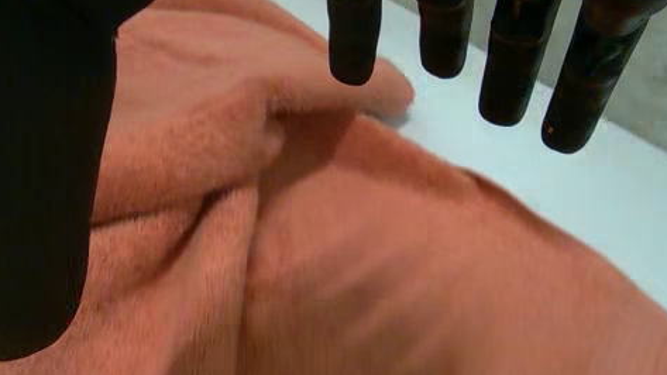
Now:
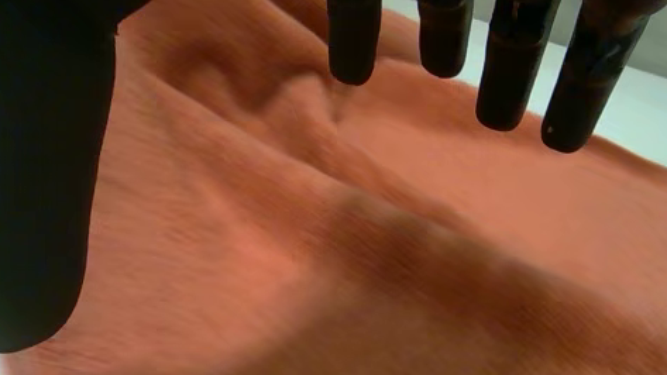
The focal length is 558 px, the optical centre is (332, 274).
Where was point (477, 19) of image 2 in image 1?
hidden
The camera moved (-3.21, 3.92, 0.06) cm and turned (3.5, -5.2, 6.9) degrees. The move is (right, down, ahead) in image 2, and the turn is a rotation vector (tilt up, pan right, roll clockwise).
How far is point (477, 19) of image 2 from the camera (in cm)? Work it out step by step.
Match in image 1: hidden, so can't triangulate
Depth ≈ 75.2 cm
